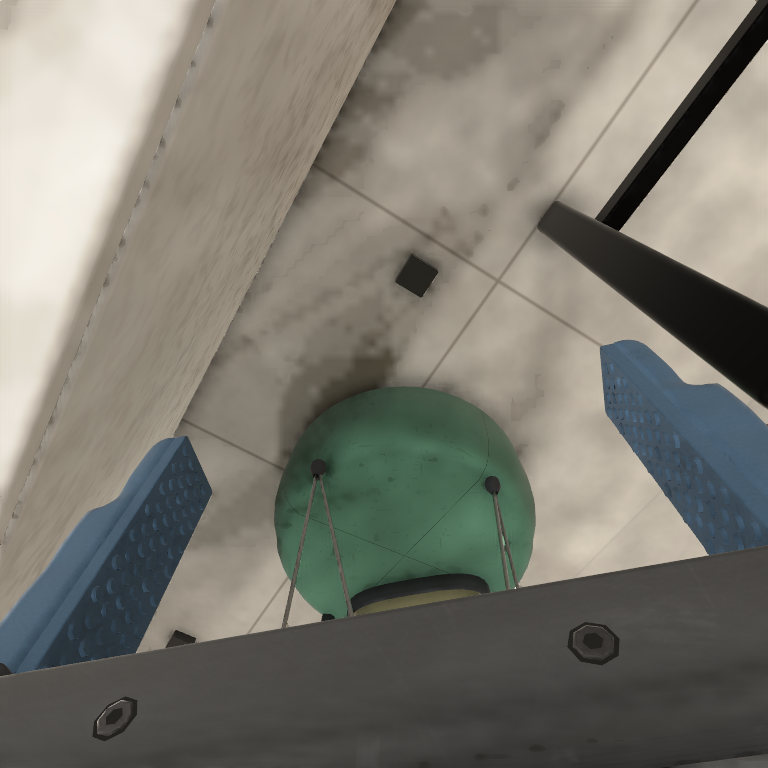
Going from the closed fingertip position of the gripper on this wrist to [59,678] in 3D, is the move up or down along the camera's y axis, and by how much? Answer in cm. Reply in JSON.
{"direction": "down", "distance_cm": 2.4}

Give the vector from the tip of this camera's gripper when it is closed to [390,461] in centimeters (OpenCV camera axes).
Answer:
(0.9, 12.6, 83.7)

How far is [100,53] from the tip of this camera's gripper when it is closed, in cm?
18.3

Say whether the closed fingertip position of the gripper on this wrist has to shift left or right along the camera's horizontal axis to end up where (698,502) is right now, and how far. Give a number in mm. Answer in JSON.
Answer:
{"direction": "right", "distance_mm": 53}

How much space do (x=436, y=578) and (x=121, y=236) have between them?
966 millimetres

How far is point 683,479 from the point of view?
103 mm

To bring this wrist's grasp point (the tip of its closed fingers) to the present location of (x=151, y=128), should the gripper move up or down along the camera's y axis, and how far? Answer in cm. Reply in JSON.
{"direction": "up", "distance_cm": 11.5}

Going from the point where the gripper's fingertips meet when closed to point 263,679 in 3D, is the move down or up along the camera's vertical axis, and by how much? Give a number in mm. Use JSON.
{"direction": "down", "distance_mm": 21}

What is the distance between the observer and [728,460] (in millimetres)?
92

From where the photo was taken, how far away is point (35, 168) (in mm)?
229

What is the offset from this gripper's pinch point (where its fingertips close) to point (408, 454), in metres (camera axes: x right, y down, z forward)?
(0.040, 0.113, 0.834)

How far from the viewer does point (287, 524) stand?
1062mm

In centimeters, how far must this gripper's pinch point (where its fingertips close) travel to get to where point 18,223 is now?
19.6

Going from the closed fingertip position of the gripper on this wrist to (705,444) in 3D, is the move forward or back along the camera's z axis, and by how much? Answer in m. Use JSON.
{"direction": "back", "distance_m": 0.055}

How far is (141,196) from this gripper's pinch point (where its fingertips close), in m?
0.192

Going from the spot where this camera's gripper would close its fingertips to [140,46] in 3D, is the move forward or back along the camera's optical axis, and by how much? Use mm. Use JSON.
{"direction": "forward", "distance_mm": 58}

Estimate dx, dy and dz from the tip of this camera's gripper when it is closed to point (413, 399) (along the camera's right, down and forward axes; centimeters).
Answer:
(5.4, 1.9, 93.3)

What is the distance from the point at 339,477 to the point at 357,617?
954 mm

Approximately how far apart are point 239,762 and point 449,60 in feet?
3.394

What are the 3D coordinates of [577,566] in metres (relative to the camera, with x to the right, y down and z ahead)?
(0.471, 0.444, 1.368)
